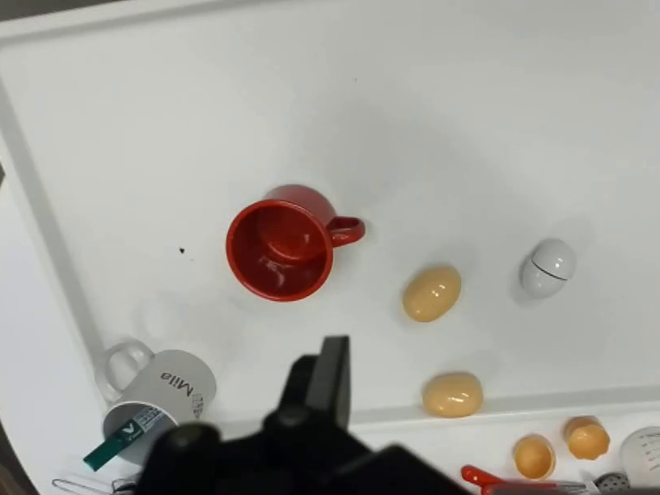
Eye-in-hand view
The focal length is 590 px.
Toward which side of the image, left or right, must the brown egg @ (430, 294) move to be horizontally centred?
left
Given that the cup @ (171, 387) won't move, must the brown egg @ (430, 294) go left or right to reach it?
left
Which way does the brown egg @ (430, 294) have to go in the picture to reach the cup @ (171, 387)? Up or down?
down
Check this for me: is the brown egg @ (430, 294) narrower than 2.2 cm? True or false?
false
